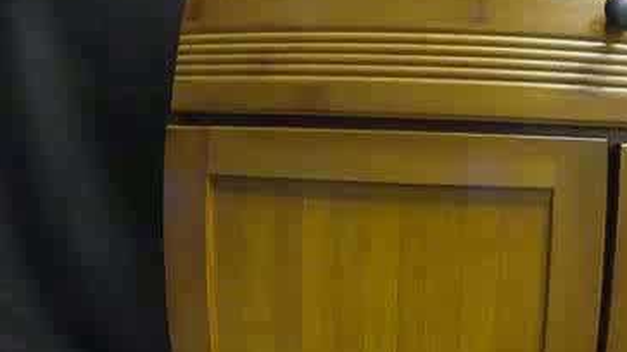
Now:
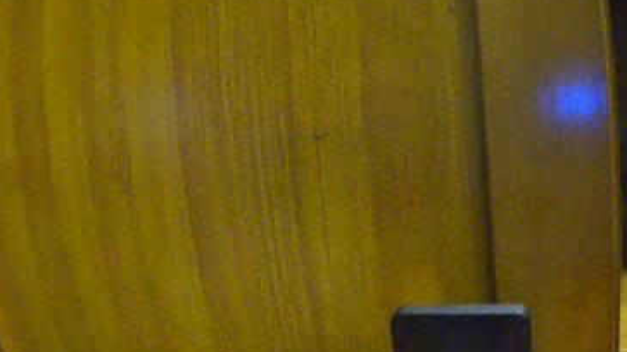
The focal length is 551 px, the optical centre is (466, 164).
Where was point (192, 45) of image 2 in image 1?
[408, 291]
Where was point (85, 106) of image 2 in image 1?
[332, 307]
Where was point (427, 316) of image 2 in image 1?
out of view
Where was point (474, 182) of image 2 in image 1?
out of view
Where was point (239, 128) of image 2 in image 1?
[429, 332]
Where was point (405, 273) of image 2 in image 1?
out of view
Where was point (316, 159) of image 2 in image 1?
[466, 349]
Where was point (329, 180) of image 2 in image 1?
out of view
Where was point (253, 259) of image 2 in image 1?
out of view
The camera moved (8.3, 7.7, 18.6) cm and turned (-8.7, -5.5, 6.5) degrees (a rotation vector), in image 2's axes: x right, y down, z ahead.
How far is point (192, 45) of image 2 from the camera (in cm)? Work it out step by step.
Match in image 1: (408, 291)
Lens distortion: too large to triangulate
Depth by eye ~ 14.4 cm
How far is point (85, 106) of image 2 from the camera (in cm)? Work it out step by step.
Match in image 1: (332, 307)
Lens distortion: too large to triangulate
Depth by eye ~ 14.9 cm
